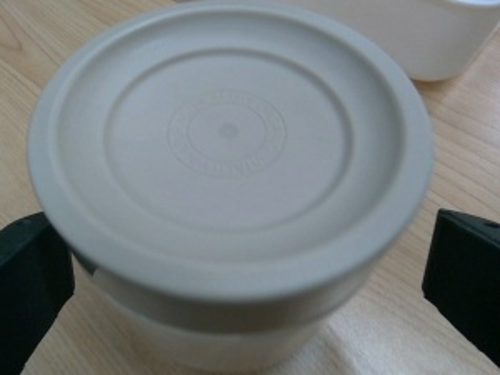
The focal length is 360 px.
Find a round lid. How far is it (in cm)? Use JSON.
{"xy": [230, 144], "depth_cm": 7.6}
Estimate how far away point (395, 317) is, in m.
0.134
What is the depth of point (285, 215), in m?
0.065
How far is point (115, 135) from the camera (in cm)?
7.7
